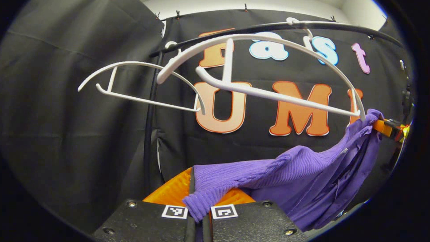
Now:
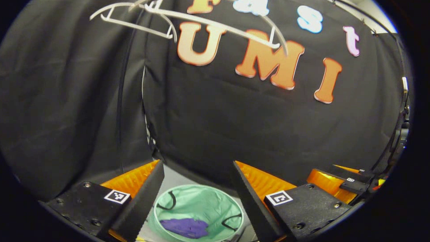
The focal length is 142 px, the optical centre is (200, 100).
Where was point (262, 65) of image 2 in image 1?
[296, 120]
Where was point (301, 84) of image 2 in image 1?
[334, 125]
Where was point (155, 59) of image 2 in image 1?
[168, 128]
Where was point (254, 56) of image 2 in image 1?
[287, 112]
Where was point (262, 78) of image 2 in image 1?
[298, 132]
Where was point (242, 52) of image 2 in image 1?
[273, 111]
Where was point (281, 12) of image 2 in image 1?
[297, 54]
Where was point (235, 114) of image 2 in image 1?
hidden
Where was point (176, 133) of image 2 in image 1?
hidden
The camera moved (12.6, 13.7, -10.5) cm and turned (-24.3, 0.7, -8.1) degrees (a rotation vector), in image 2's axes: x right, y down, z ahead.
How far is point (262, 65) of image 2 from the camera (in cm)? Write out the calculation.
Match in image 1: (296, 120)
Lens distortion: too large to triangulate
Estimated depth: about 70.0 cm
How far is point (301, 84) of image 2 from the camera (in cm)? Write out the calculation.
Match in image 1: (334, 125)
Lens distortion: too large to triangulate
Estimated depth: about 63.9 cm
